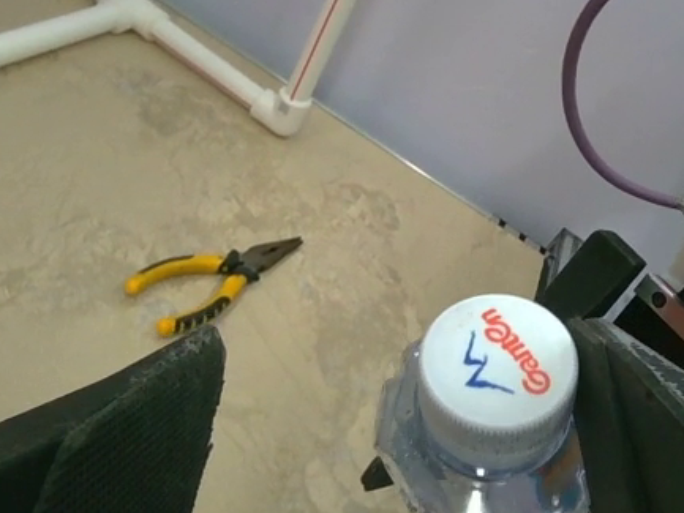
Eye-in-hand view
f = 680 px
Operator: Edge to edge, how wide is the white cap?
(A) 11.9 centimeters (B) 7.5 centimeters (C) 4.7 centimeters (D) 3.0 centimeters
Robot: D
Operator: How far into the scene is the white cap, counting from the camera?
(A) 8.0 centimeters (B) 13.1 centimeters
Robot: B
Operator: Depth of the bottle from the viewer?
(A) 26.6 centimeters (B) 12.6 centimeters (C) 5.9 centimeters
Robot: B
